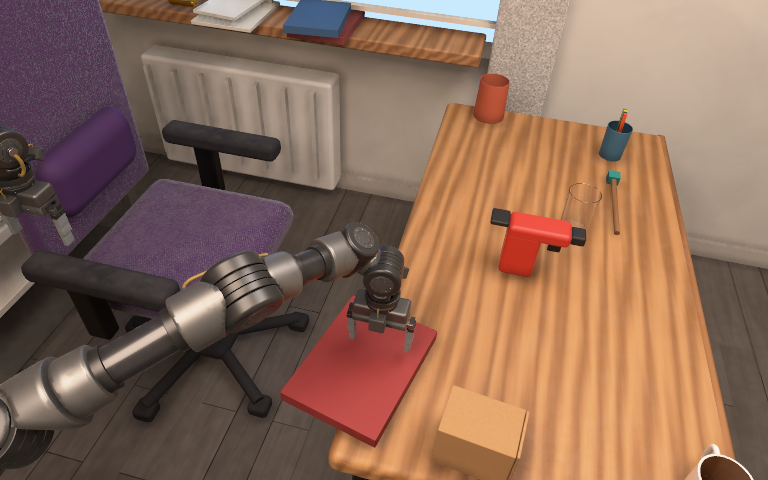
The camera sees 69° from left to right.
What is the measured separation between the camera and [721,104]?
2145 mm

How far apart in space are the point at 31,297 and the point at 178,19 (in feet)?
4.108

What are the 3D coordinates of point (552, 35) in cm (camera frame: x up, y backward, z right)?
(74.0, -203.4, 61.0)

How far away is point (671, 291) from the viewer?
4.684ft

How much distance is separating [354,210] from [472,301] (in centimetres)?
143.2

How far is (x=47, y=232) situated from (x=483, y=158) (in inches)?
50.94

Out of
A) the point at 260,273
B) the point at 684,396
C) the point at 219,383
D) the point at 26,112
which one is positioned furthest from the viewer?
the point at 219,383

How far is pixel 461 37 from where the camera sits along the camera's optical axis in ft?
7.014

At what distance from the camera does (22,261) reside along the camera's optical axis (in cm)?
210.9

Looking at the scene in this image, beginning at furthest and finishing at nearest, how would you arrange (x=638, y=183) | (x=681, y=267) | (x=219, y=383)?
(x=219, y=383)
(x=638, y=183)
(x=681, y=267)

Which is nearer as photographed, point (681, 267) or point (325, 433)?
point (681, 267)

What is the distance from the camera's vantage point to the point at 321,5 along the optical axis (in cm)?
215.9

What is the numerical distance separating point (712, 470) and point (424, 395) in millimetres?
549

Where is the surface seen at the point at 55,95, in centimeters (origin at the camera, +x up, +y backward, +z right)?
(37.2, -144.5, -84.5)

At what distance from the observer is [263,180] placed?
2.877 meters

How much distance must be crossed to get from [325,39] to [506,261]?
1.132 metres

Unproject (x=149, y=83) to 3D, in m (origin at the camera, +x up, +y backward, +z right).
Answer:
(0.710, -2.548, -1.064)

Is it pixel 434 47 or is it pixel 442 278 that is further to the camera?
pixel 434 47

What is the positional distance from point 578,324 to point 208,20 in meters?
1.719

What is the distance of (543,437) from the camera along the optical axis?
1120 millimetres

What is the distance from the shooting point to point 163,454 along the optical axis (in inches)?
70.94

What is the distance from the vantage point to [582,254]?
151.5 cm

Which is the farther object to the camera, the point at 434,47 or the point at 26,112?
the point at 434,47
